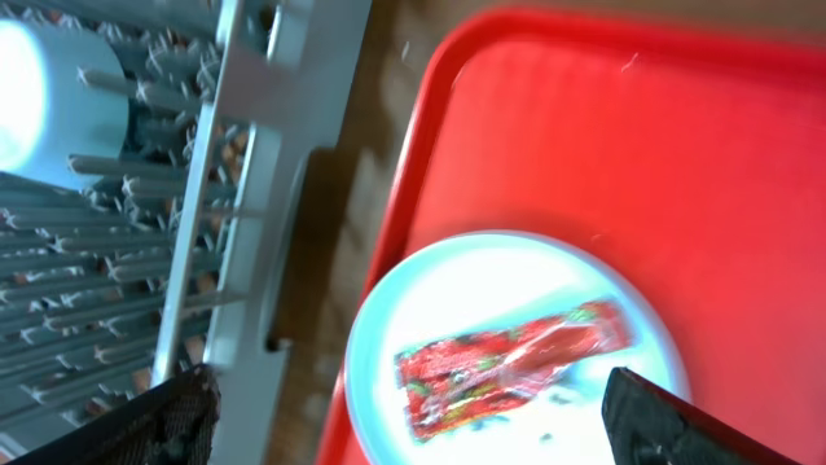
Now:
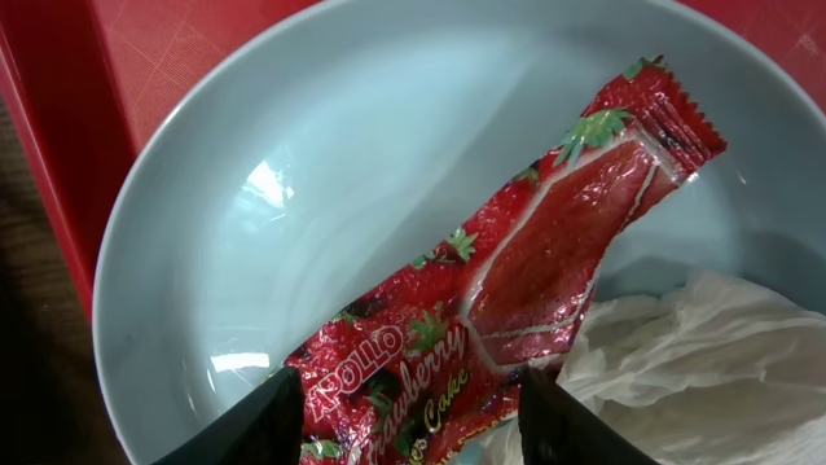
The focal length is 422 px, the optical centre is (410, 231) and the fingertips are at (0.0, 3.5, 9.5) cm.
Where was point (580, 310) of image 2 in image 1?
[548, 381]
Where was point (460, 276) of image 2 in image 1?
[508, 346]
